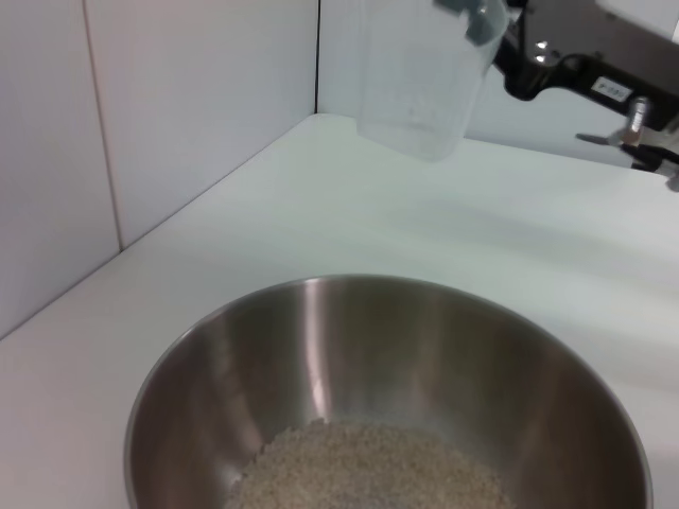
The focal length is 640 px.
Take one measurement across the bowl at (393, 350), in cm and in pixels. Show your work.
Real size ≈ 21.6 cm
Edge pixels: (140, 392), (611, 392)
Size in pixels = 611 - 140 = 471 px
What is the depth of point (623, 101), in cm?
34.1
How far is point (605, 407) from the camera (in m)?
0.305
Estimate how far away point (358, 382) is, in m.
0.392
